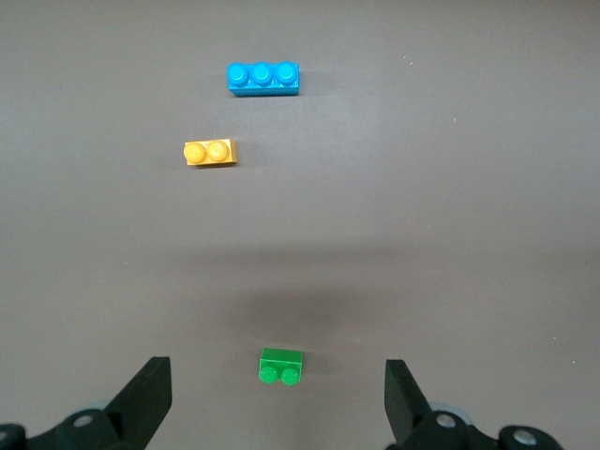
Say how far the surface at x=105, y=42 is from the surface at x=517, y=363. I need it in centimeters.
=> 79.6cm
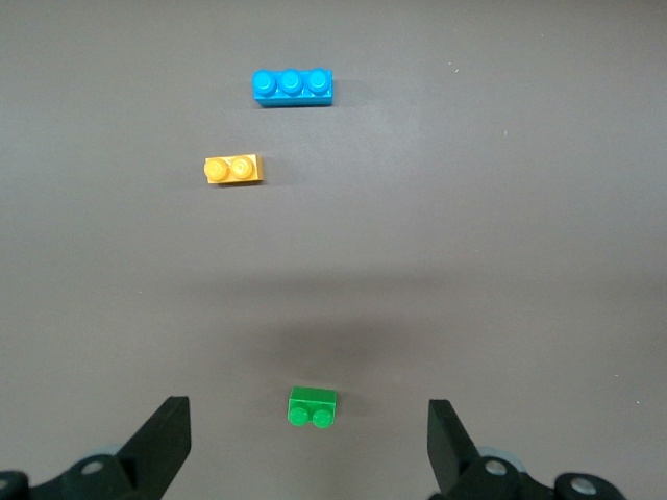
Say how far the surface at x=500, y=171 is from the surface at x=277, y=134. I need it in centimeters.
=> 29.8cm
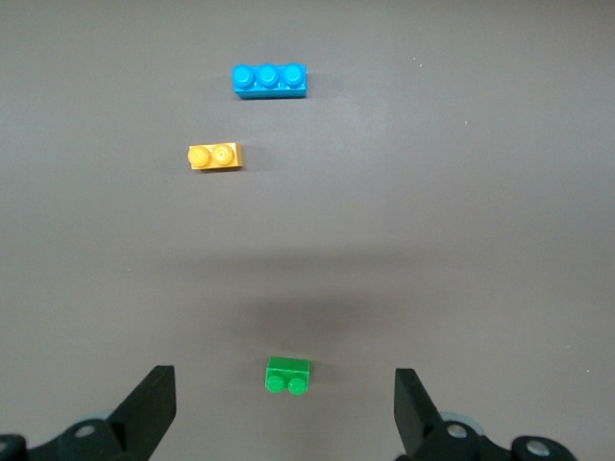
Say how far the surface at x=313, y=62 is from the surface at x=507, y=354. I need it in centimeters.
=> 52.9cm
